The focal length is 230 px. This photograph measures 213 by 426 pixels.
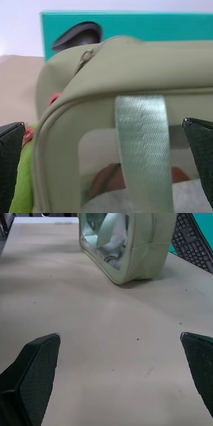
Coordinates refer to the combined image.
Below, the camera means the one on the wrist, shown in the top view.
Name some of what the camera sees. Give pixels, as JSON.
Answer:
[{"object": "green plush keychain", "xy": [21, 177]}]

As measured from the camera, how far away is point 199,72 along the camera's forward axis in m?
0.117

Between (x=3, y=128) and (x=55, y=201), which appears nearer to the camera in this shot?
(x=3, y=128)

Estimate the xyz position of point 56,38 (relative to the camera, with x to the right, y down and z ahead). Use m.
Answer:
(-0.070, -0.096, 0.323)

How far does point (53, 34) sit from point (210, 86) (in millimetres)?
256

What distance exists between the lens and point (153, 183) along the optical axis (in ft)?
0.367

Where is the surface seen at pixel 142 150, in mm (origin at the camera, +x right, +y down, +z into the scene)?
(17, 21, 111)

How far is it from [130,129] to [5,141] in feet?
0.186

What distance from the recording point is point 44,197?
0.419ft

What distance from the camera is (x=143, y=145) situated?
0.111 m

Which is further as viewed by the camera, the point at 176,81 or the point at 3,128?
the point at 176,81

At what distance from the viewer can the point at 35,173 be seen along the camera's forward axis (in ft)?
0.392

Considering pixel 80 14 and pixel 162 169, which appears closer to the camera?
pixel 162 169

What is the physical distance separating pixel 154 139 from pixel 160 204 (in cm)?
3.4

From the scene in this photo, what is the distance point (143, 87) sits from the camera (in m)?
0.114

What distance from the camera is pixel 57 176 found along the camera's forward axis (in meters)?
0.124

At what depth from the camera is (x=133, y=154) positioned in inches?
4.40

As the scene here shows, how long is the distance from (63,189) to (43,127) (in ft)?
0.135
